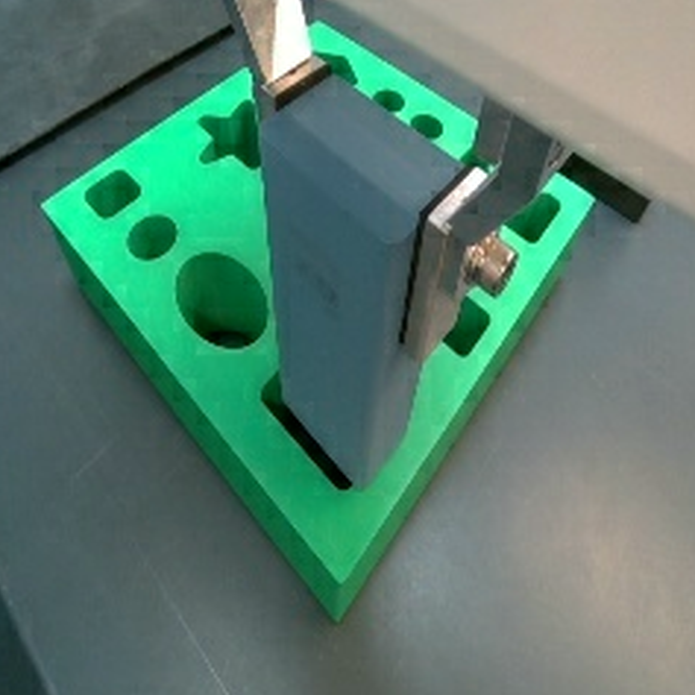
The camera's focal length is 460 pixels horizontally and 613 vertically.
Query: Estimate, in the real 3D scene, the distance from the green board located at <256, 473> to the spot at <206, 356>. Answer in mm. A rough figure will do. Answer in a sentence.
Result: The vector from the green board located at <256, 473> to the spot at <206, 356> has a length of 52 mm.
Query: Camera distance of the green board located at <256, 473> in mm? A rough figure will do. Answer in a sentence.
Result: By my estimate, the green board located at <256, 473> is 188 mm from the camera.
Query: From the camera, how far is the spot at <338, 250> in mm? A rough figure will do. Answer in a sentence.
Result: The range from the camera to the spot at <338, 250> is 120 mm.
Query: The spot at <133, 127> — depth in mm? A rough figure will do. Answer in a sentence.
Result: The z-distance from the camera to the spot at <133, 127> is 373 mm.
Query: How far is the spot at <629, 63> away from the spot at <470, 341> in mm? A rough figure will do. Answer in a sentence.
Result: The direct distance between the spot at <629, 63> and the spot at <470, 341> works out to 197 mm.
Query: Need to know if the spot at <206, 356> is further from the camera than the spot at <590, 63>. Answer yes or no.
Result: yes
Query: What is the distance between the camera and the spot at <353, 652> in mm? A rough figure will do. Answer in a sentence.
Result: The distance from the camera to the spot at <353, 652> is 205 mm.
